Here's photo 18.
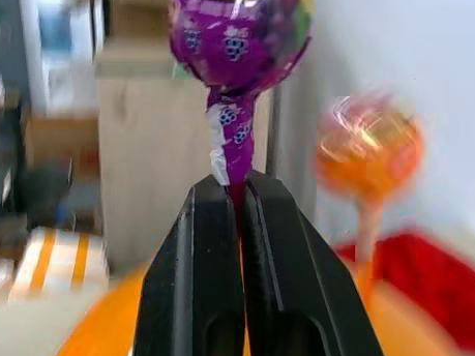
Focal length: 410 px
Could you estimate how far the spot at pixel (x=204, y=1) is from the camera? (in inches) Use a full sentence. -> The distance from the camera to the spot at pixel (x=204, y=1) is 3.1 inches.
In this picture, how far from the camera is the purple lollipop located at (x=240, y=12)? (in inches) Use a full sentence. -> Along the camera's viewing axis, the purple lollipop located at (x=240, y=12) is 3.1 inches out.
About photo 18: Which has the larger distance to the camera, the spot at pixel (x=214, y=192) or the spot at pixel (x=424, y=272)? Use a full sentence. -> Of the spot at pixel (x=214, y=192) and the spot at pixel (x=424, y=272), the more distant from the viewpoint is the spot at pixel (x=424, y=272).
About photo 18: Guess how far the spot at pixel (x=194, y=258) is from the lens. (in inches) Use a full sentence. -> The spot at pixel (x=194, y=258) is at a depth of 2.5 inches.
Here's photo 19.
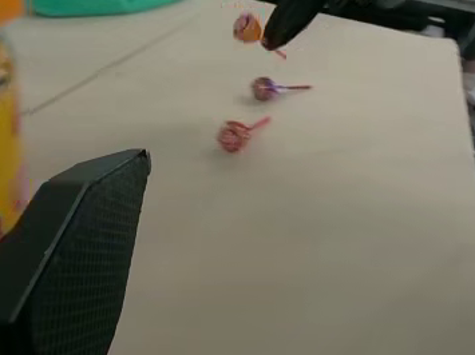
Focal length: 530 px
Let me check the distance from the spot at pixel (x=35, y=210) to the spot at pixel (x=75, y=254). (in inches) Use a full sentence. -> Between the spot at pixel (x=35, y=210) and the spot at pixel (x=75, y=254), the distance is 0.3 inches.
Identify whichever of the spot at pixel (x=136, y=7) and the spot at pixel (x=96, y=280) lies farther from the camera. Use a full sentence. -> Comparing the spot at pixel (x=96, y=280) and the spot at pixel (x=136, y=7), the more distant object is the spot at pixel (x=136, y=7).
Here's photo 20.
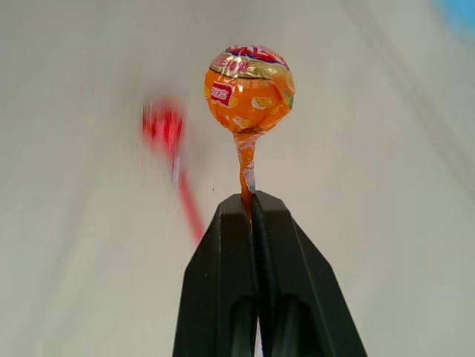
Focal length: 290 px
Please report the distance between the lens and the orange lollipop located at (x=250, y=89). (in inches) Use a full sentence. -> The camera is separated from the orange lollipop located at (x=250, y=89) by 3.6 inches.
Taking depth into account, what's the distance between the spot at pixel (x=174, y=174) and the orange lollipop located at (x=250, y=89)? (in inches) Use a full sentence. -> The real-world distance between the spot at pixel (x=174, y=174) and the orange lollipop located at (x=250, y=89) is approximately 4.0 inches.
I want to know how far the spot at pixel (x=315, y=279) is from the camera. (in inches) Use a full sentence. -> The spot at pixel (x=315, y=279) sits 2.5 inches from the camera.
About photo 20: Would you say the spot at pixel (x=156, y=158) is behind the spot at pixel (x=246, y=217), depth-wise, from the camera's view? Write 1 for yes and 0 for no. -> 1
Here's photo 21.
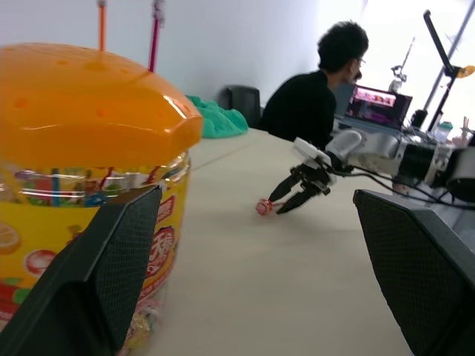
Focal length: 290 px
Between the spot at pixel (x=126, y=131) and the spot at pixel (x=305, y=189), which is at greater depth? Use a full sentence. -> Of the spot at pixel (x=126, y=131) and the spot at pixel (x=305, y=189), the one sitting further away is the spot at pixel (x=305, y=189).
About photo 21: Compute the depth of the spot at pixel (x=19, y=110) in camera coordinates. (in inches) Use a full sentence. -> The spot at pixel (x=19, y=110) is at a depth of 4.3 inches.
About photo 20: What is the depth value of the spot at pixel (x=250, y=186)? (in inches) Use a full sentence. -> The photo places the spot at pixel (x=250, y=186) at a depth of 3.9 inches.
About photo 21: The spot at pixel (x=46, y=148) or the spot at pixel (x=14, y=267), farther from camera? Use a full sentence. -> From the camera's viewpoint, the farther of the spot at pixel (x=46, y=148) and the spot at pixel (x=14, y=267) is the spot at pixel (x=14, y=267).
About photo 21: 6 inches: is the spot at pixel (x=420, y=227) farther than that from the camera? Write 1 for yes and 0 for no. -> 0
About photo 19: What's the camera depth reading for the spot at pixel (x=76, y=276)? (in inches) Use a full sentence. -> The spot at pixel (x=76, y=276) appears at a camera distance of 2.8 inches.
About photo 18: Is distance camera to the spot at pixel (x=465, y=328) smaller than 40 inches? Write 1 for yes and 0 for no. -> 1
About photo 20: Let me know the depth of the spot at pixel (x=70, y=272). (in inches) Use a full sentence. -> The distance between the lens and the spot at pixel (x=70, y=272) is 6.8 inches.
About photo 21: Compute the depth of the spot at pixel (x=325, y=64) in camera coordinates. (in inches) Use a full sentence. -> The range from the camera to the spot at pixel (x=325, y=64) is 45.9 inches.
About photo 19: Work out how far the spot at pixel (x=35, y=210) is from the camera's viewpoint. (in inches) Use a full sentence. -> The depth of the spot at pixel (x=35, y=210) is 2.9 inches.
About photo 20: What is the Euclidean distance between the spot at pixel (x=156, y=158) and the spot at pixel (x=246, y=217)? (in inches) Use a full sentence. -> The actual distance between the spot at pixel (x=156, y=158) and the spot at pixel (x=246, y=217) is close to 4.6 inches.
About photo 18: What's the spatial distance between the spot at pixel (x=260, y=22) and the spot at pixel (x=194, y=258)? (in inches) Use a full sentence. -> Between the spot at pixel (x=260, y=22) and the spot at pixel (x=194, y=258), the distance is 1.8 inches.
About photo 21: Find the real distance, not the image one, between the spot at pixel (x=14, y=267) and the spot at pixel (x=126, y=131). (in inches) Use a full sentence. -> The actual distance between the spot at pixel (x=14, y=267) and the spot at pixel (x=126, y=131) is close to 3.4 inches.
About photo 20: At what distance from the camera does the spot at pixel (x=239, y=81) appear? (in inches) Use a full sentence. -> Judging by eye, the spot at pixel (x=239, y=81) is 3.6 inches from the camera.
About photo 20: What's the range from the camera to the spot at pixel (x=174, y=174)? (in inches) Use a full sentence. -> From where the picture was taken, the spot at pixel (x=174, y=174) is about 7.1 inches away.
